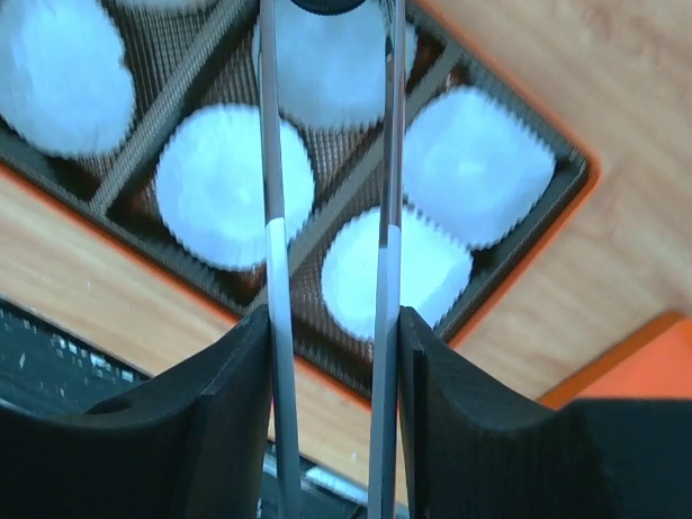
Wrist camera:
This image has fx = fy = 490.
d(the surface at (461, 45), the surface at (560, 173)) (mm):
99
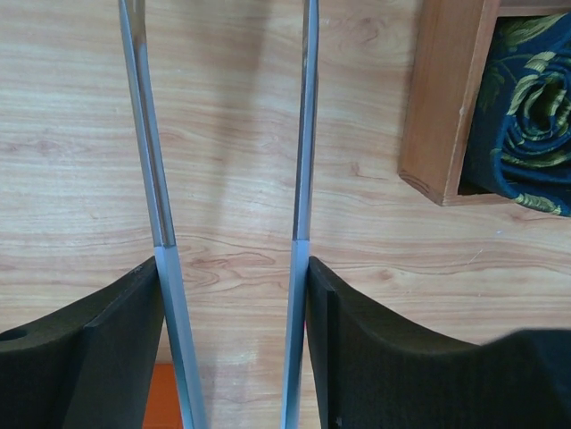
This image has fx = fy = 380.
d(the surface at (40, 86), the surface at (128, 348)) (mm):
154
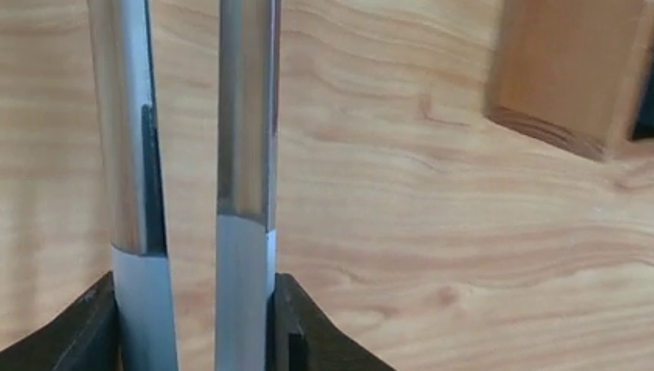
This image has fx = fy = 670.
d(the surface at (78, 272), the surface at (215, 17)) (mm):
80
